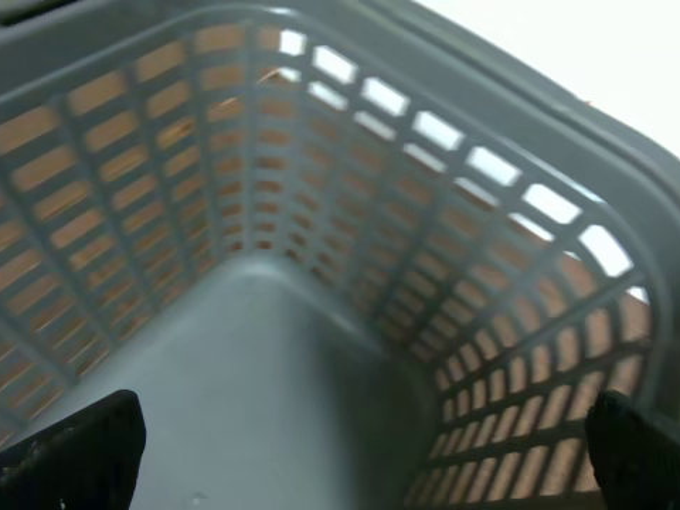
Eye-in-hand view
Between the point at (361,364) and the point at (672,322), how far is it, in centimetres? 25 cm
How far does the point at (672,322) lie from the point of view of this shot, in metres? 0.17 m
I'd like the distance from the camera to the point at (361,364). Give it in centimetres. 38 cm
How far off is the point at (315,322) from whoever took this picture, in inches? 16 in
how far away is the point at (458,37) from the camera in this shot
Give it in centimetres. 21 cm
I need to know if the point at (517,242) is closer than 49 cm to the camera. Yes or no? Yes
